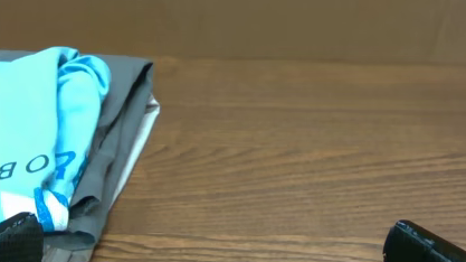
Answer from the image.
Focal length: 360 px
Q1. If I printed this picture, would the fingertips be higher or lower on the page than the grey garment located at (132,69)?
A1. Lower.

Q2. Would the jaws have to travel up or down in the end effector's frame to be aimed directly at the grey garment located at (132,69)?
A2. Down.

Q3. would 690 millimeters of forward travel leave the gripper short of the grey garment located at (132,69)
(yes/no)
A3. No.

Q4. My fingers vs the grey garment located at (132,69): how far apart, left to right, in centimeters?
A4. 8.9 centimeters left.

